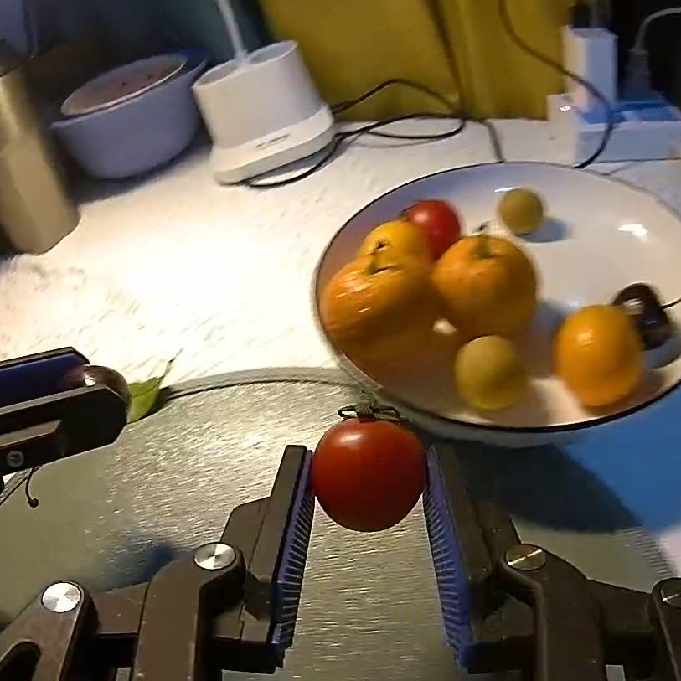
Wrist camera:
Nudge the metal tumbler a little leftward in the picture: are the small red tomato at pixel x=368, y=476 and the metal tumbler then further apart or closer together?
Further apart.
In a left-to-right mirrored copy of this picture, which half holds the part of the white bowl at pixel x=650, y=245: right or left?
Left.
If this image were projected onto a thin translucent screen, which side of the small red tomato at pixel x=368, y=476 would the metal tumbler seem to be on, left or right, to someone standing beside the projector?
Left.
